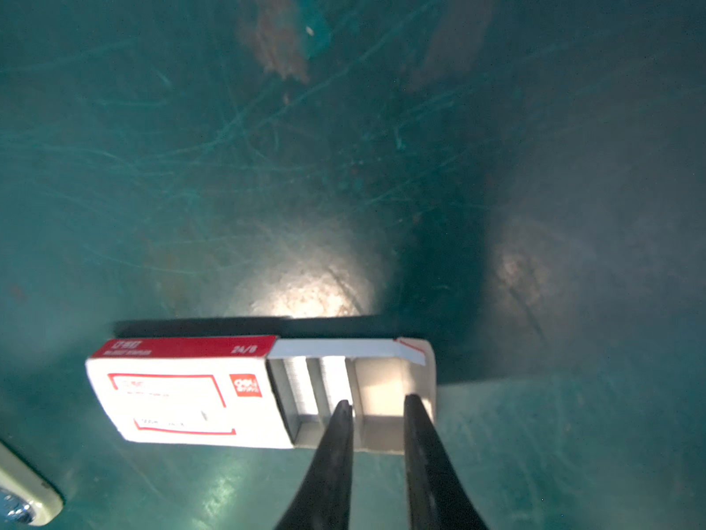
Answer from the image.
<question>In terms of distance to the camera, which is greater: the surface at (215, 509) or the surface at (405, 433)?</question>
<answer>The surface at (215, 509)</answer>
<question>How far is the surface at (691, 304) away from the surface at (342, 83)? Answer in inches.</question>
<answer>4.0 inches</answer>
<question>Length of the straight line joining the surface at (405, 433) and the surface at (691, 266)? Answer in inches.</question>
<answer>3.3 inches</answer>
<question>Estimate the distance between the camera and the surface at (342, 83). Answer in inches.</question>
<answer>2.6 inches</answer>
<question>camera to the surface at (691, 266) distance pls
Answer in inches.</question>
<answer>2.6 inches</answer>
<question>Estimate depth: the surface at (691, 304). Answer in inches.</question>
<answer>2.8 inches</answer>
